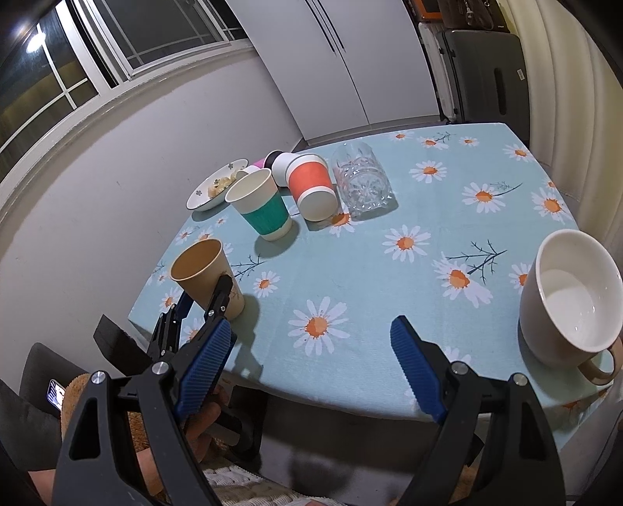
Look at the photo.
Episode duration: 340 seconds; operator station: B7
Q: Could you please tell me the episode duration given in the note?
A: 340 seconds
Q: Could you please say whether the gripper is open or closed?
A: The gripper is open, with a wide gap between its two blue-padded jaws.
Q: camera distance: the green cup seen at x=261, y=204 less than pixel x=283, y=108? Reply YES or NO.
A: YES
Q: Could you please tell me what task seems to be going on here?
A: Handling cups on a table
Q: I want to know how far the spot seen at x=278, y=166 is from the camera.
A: I'd estimate 15.8 inches.
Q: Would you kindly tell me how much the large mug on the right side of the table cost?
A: I'm sorry, but the mug's price can't be told from this photo.
